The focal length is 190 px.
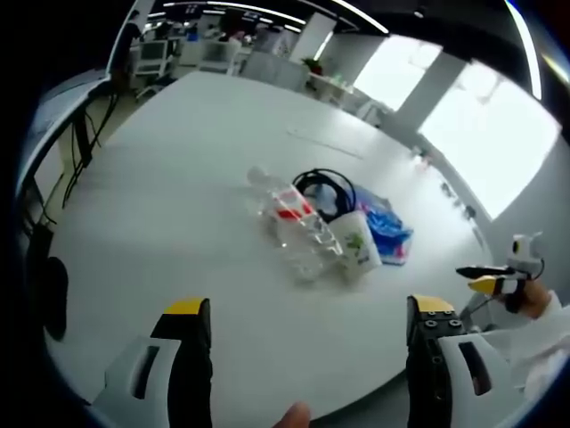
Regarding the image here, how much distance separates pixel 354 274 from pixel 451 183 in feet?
8.29

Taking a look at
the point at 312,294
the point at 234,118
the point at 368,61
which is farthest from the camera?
the point at 368,61

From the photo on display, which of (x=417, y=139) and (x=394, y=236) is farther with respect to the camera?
(x=417, y=139)

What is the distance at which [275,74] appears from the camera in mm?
1015

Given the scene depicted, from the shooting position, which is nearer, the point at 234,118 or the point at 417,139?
the point at 234,118

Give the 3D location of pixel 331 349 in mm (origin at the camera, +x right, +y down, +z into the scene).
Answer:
(34, 158, 189)

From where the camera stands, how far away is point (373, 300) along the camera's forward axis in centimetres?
26.1

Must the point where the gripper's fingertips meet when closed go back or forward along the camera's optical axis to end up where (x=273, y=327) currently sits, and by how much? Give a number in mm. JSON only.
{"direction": "forward", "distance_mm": 58}

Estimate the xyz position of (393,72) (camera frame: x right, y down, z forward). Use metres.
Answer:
(1.760, -2.883, 2.581)

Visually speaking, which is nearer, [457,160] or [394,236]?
[394,236]

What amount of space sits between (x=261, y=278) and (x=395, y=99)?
375.7 centimetres

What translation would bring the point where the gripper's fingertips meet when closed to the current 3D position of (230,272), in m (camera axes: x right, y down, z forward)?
(-0.082, 0.011, 0.077)

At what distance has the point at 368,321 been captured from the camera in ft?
0.77

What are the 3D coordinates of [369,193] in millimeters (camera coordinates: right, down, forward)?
(154, -60, 427)

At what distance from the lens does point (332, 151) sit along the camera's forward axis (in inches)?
20.75

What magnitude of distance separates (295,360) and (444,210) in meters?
0.98

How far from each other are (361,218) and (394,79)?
3920mm

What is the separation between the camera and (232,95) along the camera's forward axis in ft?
1.74

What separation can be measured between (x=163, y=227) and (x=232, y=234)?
0.312ft

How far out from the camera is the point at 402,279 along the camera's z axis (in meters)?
0.32

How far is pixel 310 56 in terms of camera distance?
393.1 centimetres

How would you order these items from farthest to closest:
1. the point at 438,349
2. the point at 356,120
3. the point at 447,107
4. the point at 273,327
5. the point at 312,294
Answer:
1. the point at 447,107
2. the point at 356,120
3. the point at 312,294
4. the point at 273,327
5. the point at 438,349

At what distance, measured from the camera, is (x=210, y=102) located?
0.44m

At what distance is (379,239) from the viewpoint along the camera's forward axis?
0.32 metres

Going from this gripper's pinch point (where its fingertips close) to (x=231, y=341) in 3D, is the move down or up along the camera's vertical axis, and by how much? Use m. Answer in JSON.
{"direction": "down", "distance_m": 0.074}

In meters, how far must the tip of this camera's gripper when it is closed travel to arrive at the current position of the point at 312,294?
0.12

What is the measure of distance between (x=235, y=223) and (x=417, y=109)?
3.30 meters
